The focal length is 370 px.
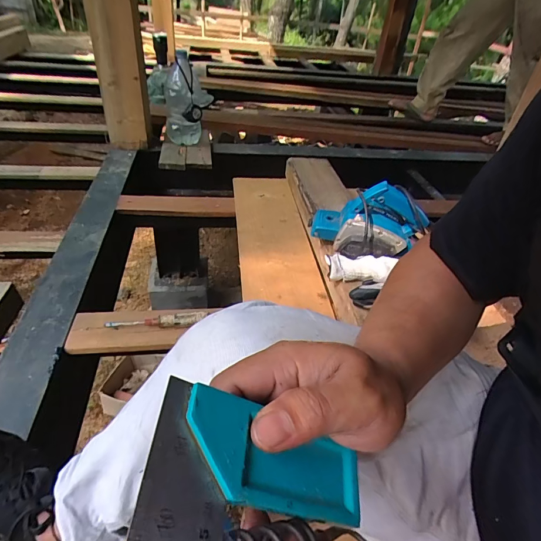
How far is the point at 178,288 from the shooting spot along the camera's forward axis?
186.0 centimetres

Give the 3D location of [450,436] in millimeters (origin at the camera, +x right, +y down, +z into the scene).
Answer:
(149, 138, 304)

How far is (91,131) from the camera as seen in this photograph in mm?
1873

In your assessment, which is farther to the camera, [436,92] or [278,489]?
[436,92]

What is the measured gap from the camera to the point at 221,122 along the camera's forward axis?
1.736 meters

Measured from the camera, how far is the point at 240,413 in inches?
6.40

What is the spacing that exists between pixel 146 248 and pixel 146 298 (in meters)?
0.531

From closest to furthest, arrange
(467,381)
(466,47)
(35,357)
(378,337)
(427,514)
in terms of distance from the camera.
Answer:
(378,337) < (427,514) < (467,381) < (35,357) < (466,47)

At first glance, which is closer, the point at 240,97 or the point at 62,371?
the point at 62,371

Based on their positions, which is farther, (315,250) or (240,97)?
(240,97)

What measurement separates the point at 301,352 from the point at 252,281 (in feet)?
2.126

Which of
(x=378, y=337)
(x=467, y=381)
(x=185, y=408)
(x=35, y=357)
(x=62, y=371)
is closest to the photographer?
(x=185, y=408)

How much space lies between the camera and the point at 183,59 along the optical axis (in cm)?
132.5

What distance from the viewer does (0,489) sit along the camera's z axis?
434 millimetres

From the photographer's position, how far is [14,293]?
0.843 m

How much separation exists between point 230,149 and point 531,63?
1621mm

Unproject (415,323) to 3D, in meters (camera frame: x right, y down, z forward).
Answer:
(0.111, 0.040, 0.279)

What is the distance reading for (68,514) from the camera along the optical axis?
1.323ft

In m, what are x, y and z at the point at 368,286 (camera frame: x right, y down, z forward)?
(0.205, 0.032, 0.765)

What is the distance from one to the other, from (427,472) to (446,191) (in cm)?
177.3

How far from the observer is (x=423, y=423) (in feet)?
0.961

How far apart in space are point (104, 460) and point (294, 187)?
101.6 centimetres

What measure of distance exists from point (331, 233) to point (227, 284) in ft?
5.031
